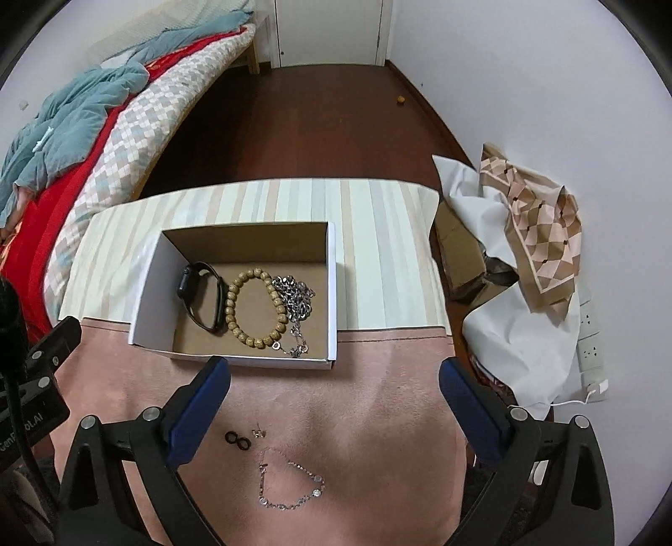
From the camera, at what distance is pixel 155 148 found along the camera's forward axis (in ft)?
1.47

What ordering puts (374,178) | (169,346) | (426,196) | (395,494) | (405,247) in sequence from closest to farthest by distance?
1. (395,494)
2. (169,346)
3. (405,247)
4. (426,196)
5. (374,178)

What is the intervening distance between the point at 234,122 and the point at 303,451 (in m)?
1.47

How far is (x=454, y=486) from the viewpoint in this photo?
0.19 meters

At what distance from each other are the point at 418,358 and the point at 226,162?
1108 mm

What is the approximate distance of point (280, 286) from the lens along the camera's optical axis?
26.3cm

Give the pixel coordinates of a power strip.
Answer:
[590,336]

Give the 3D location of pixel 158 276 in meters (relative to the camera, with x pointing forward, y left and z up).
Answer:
(0.215, 0.175, 0.008)

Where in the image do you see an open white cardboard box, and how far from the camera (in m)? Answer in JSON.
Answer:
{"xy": [331, 294], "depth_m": 0.194}

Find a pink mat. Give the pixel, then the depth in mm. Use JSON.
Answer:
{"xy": [357, 412], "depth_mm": 223}

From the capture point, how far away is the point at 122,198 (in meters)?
0.38

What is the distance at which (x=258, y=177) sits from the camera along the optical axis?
3.062 feet

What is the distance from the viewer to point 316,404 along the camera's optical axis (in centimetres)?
22.5

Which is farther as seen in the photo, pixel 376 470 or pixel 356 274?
pixel 356 274

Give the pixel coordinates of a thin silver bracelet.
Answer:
(290, 482)

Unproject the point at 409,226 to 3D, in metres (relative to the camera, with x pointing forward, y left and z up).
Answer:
(0.309, -0.094, 0.074)

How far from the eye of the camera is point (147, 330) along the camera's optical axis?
19.4cm

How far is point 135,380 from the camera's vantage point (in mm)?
220

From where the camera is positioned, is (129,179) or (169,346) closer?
(169,346)

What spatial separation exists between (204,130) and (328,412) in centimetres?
148.5

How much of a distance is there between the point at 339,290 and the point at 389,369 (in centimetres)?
9.6

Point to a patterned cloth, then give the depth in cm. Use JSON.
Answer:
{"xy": [537, 227], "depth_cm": 50.3}

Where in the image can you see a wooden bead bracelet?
(256, 308)
